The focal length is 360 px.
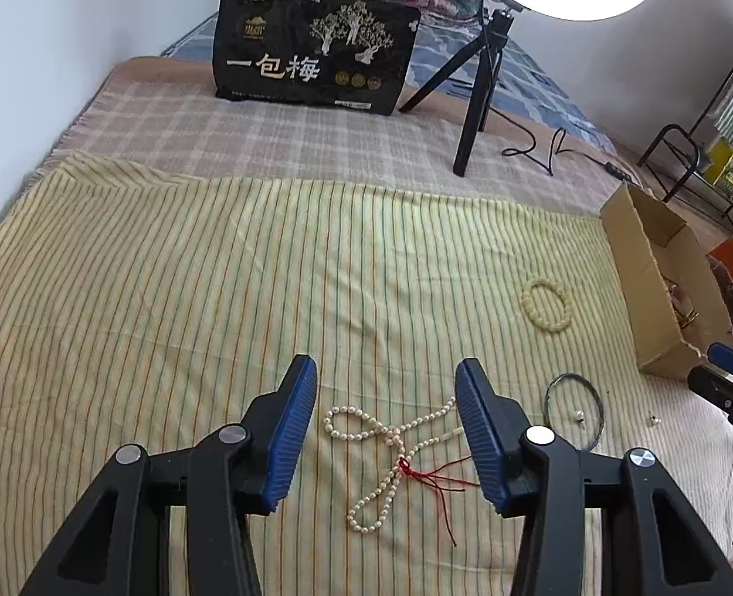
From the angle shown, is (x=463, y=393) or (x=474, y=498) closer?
(x=463, y=393)

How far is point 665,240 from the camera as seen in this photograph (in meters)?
0.420

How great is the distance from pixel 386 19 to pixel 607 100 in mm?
1888

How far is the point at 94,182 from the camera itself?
25.0 centimetres

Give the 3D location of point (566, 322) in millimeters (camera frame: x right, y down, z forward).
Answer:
(181, 25, 292)

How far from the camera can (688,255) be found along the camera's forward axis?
1.240 ft

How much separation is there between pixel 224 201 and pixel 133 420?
0.187 meters

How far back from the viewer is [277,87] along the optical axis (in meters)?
0.367

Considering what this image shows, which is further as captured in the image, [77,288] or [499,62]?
[499,62]

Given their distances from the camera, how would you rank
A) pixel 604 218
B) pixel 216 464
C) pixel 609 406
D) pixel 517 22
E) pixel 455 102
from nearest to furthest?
pixel 216 464 < pixel 609 406 < pixel 604 218 < pixel 455 102 < pixel 517 22

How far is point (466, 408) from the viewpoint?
3.86 inches

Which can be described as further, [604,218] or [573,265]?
[604,218]

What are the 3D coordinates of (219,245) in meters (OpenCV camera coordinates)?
(-0.112, -0.039, 0.257)

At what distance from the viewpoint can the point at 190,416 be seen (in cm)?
18.9

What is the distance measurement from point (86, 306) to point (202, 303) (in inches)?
3.58

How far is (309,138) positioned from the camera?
0.357 meters

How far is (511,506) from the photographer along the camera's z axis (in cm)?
6.2

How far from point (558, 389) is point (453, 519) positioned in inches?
5.45

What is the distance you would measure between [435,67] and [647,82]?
1710 mm

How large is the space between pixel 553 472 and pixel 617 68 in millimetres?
2136

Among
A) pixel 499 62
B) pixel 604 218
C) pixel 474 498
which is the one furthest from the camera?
pixel 604 218

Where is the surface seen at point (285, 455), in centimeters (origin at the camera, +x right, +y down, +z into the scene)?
(-1.9, 3.7, 7.7)

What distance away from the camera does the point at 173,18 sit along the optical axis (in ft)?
1.485
